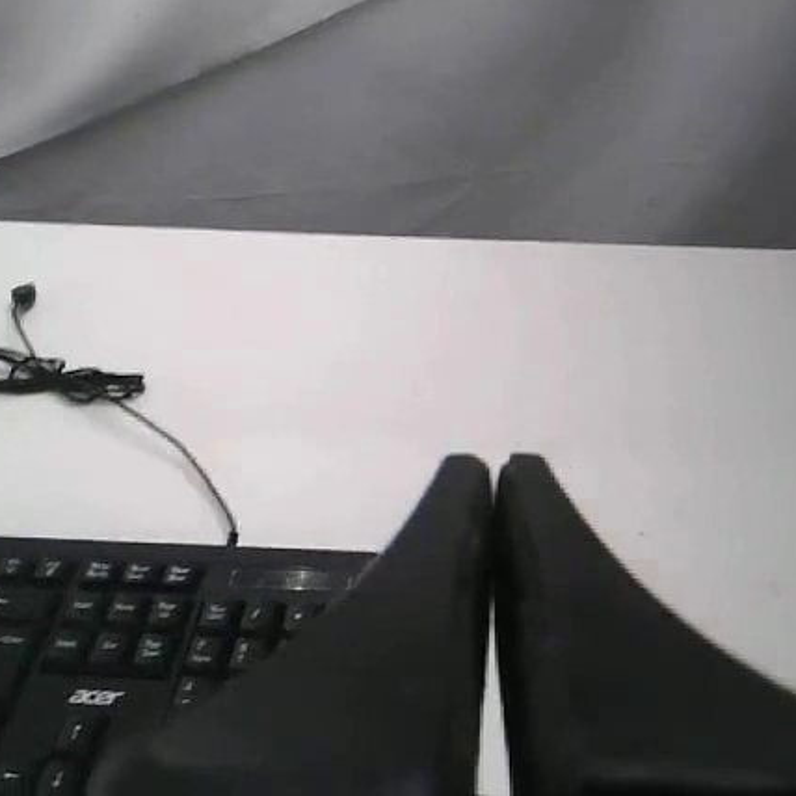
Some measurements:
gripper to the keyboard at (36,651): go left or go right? left
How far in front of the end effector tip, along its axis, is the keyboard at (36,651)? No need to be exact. about 228 millimetres
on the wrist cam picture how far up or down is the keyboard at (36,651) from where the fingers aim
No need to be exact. down 206 millimetres
